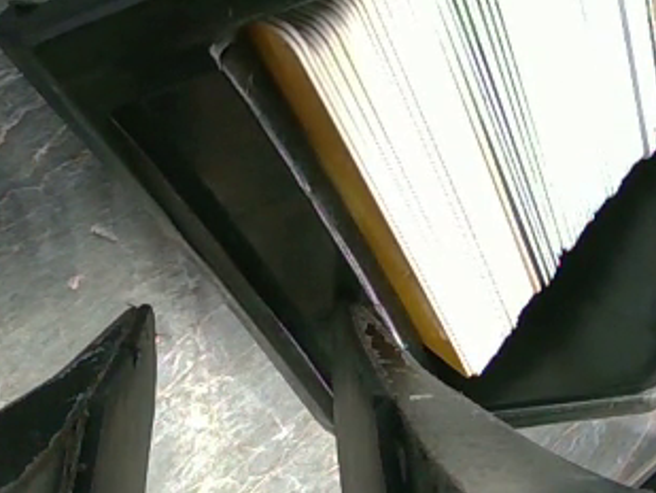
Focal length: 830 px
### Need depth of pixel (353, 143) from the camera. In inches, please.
The depth is 4.4 in.

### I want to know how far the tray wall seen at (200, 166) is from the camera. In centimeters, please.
About 11.2 cm from the camera.

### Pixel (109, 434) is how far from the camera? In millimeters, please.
Maybe 95 mm.

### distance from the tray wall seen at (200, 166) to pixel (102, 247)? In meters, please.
My estimate is 0.053 m.

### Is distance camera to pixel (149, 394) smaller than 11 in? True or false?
True

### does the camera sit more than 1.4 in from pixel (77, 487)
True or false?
True

